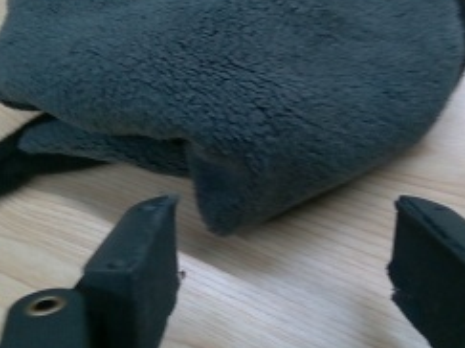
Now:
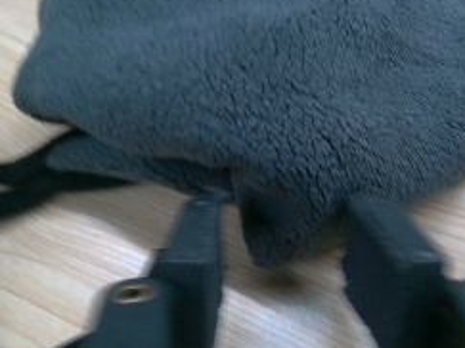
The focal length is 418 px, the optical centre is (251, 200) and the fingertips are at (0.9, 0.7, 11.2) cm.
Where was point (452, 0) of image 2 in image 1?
out of view
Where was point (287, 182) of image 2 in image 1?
[225, 149]
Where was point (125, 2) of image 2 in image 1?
out of view
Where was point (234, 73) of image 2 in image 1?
[174, 51]
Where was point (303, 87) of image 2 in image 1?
[240, 62]
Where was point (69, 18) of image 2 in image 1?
[29, 7]
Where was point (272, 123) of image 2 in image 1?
[209, 95]
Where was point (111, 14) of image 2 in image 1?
[67, 2]
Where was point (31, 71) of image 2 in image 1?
out of view
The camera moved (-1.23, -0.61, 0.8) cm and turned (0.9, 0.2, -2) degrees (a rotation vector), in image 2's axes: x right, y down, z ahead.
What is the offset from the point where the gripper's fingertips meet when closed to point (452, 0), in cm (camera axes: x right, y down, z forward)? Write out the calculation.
Match in image 1: out of view, so can't triangulate
Depth by eye ≈ 13.0 cm
Right of the camera = (x − centre x) × depth / focal length = (452 − 251) × 13.0 / 418 = 6.3 cm
Down from the camera = (y − centre y) × depth / focal length = (0 − 200) × 13.0 / 418 = -6.2 cm
Offset = (right, down, depth) − fingertips = (6.3, -6.2, 13.0) − (0.9, 0.7, 11.2) = (5.4, -6.9, 1.8) cm
Would closing now pinch that exact spot? no
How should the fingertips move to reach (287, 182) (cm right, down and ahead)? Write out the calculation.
Match in image 1: (225, 149)
Lens distortion: small
Corrected for the turn = (225, 149) rotated by (-0.9, -0.2, 2) degrees = (225, 155)
Disparity in x = 225 − 287 = -62 px
Pixels from centre = 225 − 251 = -26 px
Depth = (focal length × move right − pixels from centre × move ahead) / disparity = (418 × (-1.23) − (-26) × 0.8) / (-62) = (-514.14 − (-20.8)) / (-62) = -493.34 / (-62) = 8.0 cm
Right of the camera = (x − centre x) × depth / focal length = (287 − 251) × 8.0 / 418 = 0.7 cm
Down from the camera = (y − centre y) × depth / focal length = (182 − 200) × 8.0 / 418 = -0.3 cm
Offset = (right, down, depth) − fingertips = (0.7, -0.3, 8.0) − (0.9, 0.7, 11.2) = (-0.2, -1.0, -3.2) cm
Would closing now pinch that exact spot? no
